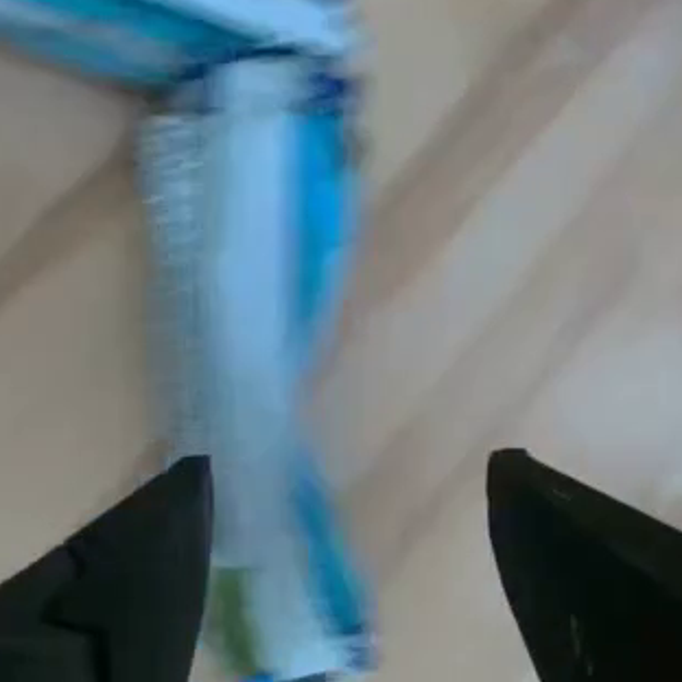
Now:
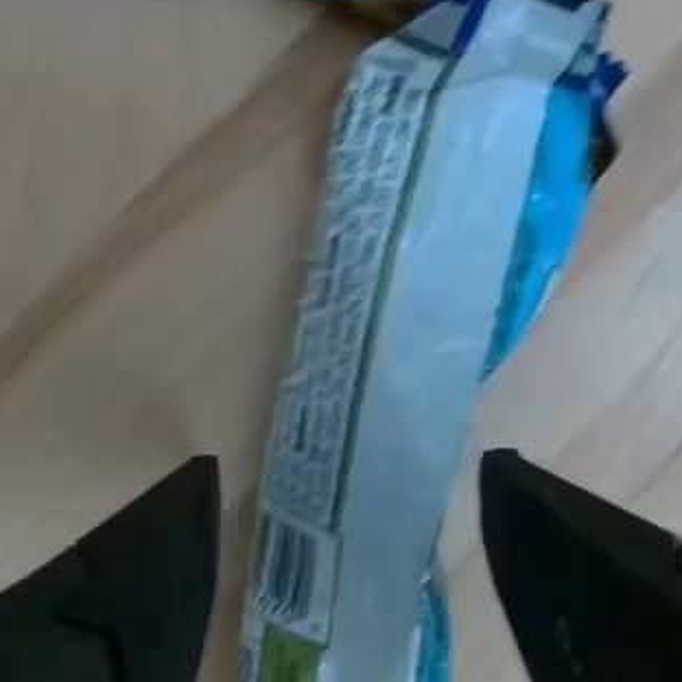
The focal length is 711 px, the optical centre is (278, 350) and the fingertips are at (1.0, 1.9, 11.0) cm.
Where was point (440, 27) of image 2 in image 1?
[210, 92]
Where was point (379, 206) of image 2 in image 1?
[191, 235]
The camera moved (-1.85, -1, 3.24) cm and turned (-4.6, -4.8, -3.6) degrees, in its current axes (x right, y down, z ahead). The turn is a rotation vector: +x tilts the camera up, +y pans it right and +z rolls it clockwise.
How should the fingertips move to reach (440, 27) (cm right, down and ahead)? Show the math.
Match in image 1: (210, 92)
Lens distortion: small
Without the rotation = (210, 92) rotated by (4.6, 4.8, 3.6) degrees = (287, 24)
Disparity in x = 287 - 440 = -153 px
Pixels from centre = 287 - 278 = 9 px
Depth = (focal length * move right - pixels from centre * move ahead) / disparity = (711 * (-1.85) - 9 * 3.24) / (-153) = (-1315.35 - 29.16) / (-153) = -1344.51 / (-153) = 8.8 cm
Right of the camera = (x - centre x) * depth / focal length = (440 - 278) * 8.8 / 711 = 2.0 cm
Down from the camera = (y - centre y) * depth / focal length = (27 - 350) * 8.8 / 711 = -4.0 cm
From the fingertips = (right, down, depth) - fingertips = (2.0, -4.0, 8.8) - (1.0, 1.9, 11.0) = (1.0, -5.9, -2.2) cm
Between the fingers? no
